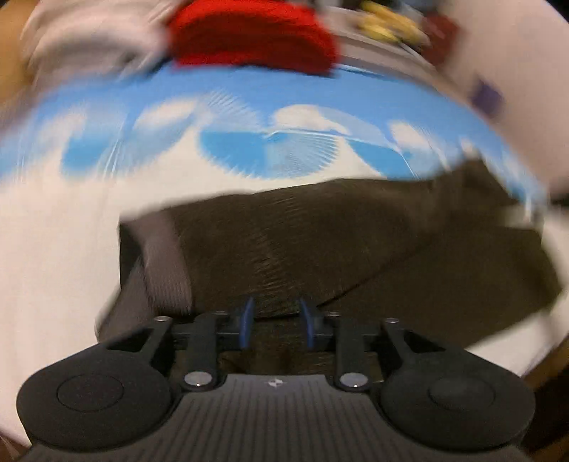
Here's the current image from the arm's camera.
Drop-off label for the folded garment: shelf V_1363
Roughly how much farther back than point (291, 24) is point (337, 68) in centimeters? A rough figure will do.
27 centimeters
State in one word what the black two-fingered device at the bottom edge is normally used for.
gripping
For this image, determine the depth of the spot seen at (252, 36). Use centimeters. A rough figure will do.
65 centimeters
Give me the range from the camera to point (277, 80). Use centimeters. A rough figure will do.
67 centimeters
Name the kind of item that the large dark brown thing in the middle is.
a piece of clothing
quick q: point (84, 381) under 3.7 centimeters from the cam? Yes or no?
no
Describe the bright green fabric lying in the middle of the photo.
The fabric in the middle is dark brown, not green.
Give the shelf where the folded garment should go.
shelf V_1363
